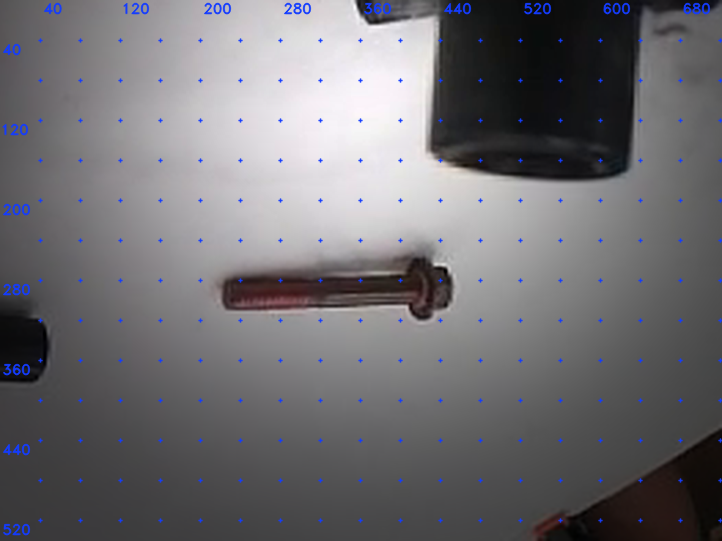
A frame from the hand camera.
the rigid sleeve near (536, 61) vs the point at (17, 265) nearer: The rigid sleeve near (536, 61).
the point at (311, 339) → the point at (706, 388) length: 238 millimetres.
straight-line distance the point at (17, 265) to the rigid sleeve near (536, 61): 268 millimetres.
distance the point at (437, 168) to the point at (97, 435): 133 millimetres.
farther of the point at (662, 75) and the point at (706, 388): The point at (706, 388).
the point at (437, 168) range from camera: 391 millimetres.
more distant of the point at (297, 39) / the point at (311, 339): The point at (311, 339).
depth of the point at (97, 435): 426 millimetres.
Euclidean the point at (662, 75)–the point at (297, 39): 127 millimetres.
